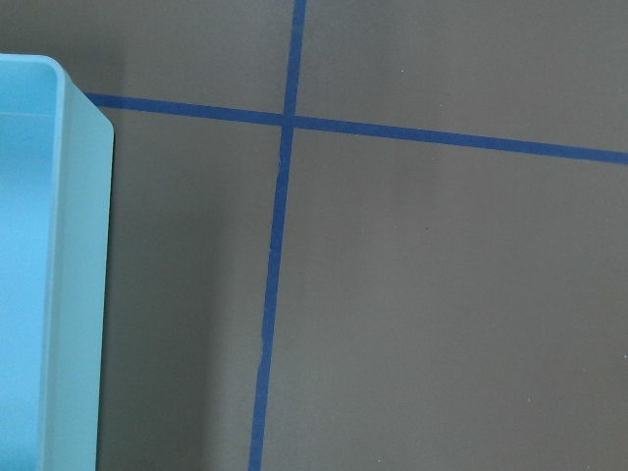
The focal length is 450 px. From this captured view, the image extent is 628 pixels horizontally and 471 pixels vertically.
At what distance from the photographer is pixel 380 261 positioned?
1.298ft

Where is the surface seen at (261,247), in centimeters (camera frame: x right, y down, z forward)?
(-4.5, 1.2, 39.0)

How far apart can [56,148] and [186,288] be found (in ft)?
0.51

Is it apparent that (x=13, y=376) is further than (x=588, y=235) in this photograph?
No

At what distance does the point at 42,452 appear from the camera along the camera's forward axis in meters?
0.27

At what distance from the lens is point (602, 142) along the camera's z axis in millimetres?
408

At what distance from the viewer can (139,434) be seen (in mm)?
383

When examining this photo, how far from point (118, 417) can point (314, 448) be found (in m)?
0.17

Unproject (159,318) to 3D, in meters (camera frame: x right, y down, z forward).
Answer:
(-0.131, 0.072, 0.384)

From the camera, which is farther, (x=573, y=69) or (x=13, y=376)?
(x=573, y=69)

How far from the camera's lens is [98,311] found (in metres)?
0.36

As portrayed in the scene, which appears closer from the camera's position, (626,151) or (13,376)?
(13,376)

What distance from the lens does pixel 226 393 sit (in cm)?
38.7

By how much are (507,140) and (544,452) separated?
280mm

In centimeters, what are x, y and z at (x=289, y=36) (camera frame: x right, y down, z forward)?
(-2.1, -17.1, 39.3)

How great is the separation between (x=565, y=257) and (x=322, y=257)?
0.22 metres

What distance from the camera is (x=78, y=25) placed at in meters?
0.38

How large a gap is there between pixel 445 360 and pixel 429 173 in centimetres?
16.6

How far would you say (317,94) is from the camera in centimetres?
39.4

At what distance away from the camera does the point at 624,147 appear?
410 millimetres

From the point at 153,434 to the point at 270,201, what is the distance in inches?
8.70
